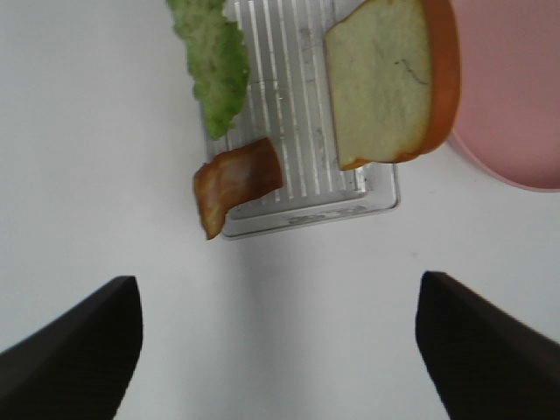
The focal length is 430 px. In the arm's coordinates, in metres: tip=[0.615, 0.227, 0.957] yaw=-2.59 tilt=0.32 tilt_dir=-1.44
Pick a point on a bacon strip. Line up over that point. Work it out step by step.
Bacon strip: pixel (243, 174)
Spot straight below the gripper: (235, 209)
Error right in the picture ≈ 0.006 m
Error up in the picture ≈ 0.028 m
Picture right, in the arm's axes = (cos(yaw), sin(yaw)) = (cos(-2.59), sin(-2.59)) = (-0.852, -0.524)
Picture up, in the arm's axes = (-sin(yaw), cos(yaw)) = (0.524, -0.852)
Move = error right · picture right + error up · picture up = 0.006 · (-0.852, -0.524) + 0.028 · (0.524, -0.852) = (0.010, -0.027) m
New position = tip + move = (0.615, 0.227) + (0.010, -0.027) = (0.625, 0.200) m
Length of the move = √(0.010² + (-0.027)²) = 0.029 m
Lined up before moving (within 0.02 m)? 0.029 ≥ 0.02, so no
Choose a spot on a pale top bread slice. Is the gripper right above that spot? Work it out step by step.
Pale top bread slice: pixel (394, 65)
Spot straight below the gripper: (235, 209)
Error right in the picture ≈ 0.086 m
Error up in the picture ≈ 0.096 m
Picture right, in the arm's axes = (cos(yaw), sin(yaw)) = (cos(-2.59), sin(-2.59)) = (-0.852, -0.524)
Picture up, in the arm's axes = (-sin(yaw), cos(yaw)) = (0.524, -0.852)
Move = error right · picture right + error up · picture up = 0.086 · (-0.852, -0.524) + 0.096 · (0.524, -0.852) = (-0.023, -0.127) m
New position = tip + move = (0.615, 0.227) + (-0.023, -0.127) = (0.592, 0.100) m
Length of the move = √((-0.023)² + (-0.127)²) = 0.129 m
Lined up (within 0.02 m)? 0.129 ≥ 0.02, so no
